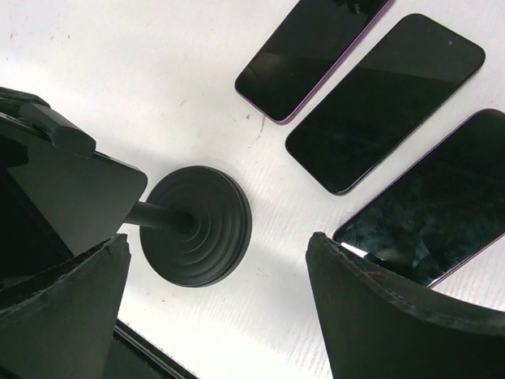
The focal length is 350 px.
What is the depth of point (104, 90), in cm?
42.3
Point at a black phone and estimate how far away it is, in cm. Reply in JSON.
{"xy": [488, 178], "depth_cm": 23.2}
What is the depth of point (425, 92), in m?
0.261
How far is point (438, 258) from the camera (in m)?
0.236
